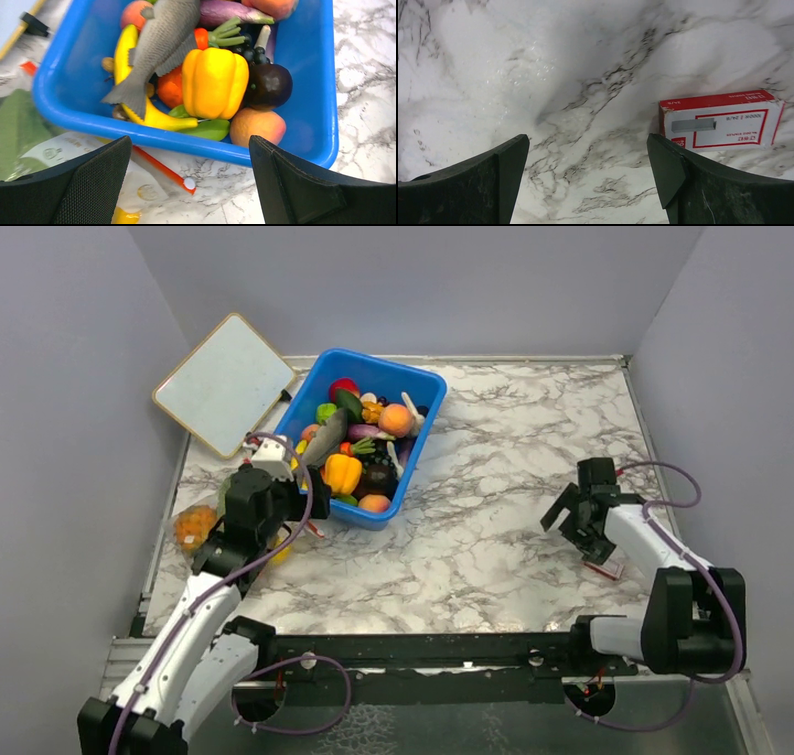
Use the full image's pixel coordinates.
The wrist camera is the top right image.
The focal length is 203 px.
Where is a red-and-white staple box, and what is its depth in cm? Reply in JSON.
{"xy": [720, 119], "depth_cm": 12.9}
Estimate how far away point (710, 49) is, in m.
0.122
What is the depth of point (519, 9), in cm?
12.0
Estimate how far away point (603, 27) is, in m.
0.122
